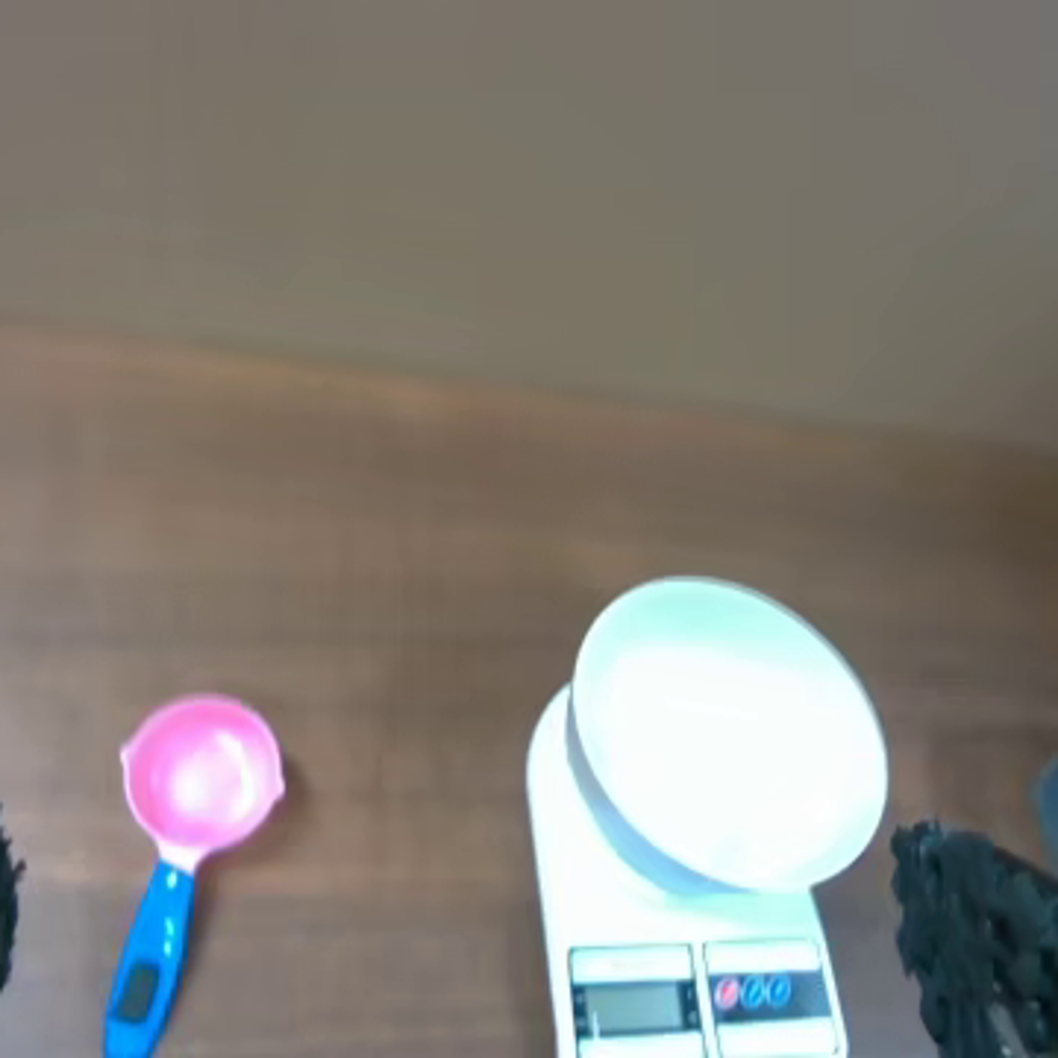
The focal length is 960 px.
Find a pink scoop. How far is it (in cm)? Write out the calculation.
Position in the image: (204, 783)
Edge pixels: (134, 816), (268, 732)
Size in the image = √((268 − 134)² + (816 − 732)²) = 158 px
Real size ≈ 7.6 cm
Distance = focal length × real size / size in the image = 960 × 7.6 / 158 = 46.2 cm
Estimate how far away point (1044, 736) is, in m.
0.659
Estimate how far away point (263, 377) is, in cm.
69.6
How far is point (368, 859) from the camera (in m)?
0.498
